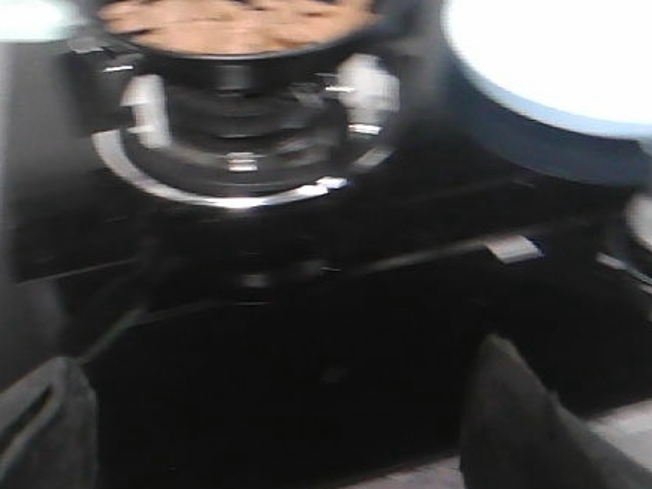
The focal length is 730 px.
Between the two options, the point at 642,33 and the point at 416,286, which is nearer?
the point at 416,286

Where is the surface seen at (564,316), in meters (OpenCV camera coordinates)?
(0.103, 0.031, 0.324)

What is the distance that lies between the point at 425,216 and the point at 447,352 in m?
0.08

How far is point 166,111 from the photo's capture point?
387 millimetres

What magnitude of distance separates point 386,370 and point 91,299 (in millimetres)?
139

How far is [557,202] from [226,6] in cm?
19.3

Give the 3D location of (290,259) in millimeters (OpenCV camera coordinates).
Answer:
(-17, 7, 350)

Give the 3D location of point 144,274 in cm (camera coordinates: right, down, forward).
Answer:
(-8.6, 1.4, 34.6)

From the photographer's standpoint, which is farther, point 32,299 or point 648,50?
point 648,50

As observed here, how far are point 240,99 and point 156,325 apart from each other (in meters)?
0.13

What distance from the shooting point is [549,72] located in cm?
43.7

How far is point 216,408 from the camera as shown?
29.5 centimetres

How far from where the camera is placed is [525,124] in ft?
1.35

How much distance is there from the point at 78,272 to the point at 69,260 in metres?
0.01

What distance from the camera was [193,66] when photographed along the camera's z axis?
315mm

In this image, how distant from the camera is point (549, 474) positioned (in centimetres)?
9.0

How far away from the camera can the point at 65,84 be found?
14.30 inches

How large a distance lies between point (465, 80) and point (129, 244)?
22.2 cm

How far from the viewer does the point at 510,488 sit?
0.10 meters

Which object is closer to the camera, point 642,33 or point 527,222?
point 527,222

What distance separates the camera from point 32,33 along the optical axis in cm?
29.8

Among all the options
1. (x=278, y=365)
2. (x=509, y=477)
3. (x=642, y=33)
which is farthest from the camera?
(x=642, y=33)

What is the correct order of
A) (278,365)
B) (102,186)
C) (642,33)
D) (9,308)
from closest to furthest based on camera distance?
(278,365) < (9,308) < (102,186) < (642,33)
